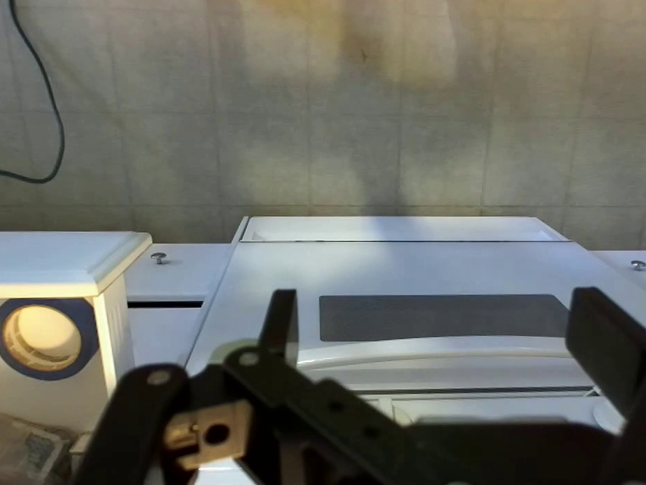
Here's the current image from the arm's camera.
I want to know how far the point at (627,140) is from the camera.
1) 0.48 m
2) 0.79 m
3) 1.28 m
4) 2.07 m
3
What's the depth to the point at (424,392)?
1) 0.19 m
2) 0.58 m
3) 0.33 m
2
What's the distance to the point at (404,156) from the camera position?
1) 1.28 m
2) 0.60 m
1
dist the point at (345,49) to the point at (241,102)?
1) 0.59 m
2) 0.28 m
2
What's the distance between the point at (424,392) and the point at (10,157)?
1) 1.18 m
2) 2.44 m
1
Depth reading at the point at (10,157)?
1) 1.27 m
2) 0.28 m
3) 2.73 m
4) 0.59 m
1
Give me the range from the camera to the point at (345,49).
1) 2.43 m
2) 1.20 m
2
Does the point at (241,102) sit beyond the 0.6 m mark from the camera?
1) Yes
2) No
1
